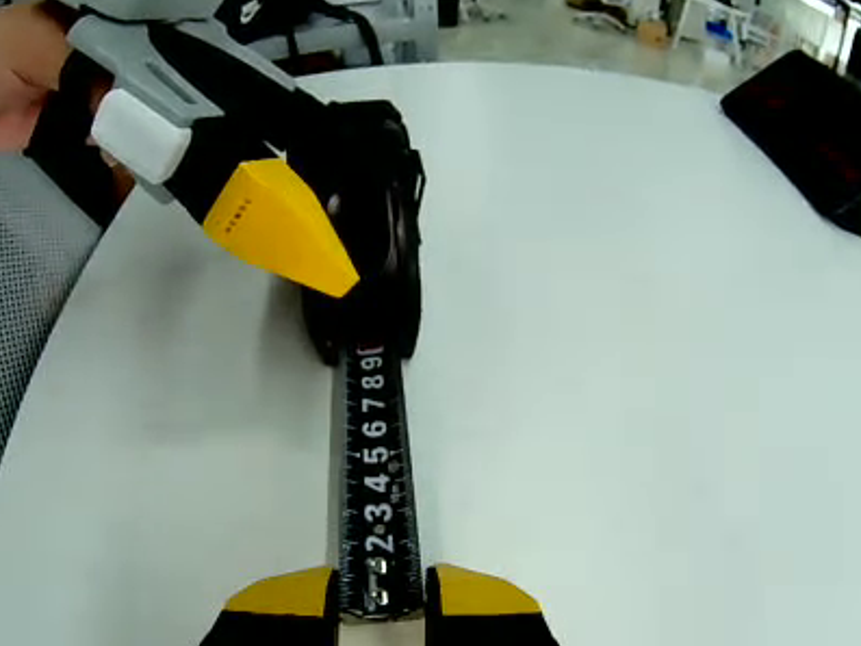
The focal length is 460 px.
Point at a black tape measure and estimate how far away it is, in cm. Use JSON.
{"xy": [380, 545], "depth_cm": 11.9}
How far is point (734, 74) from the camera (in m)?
2.455
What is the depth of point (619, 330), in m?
0.191
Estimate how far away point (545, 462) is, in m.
0.156
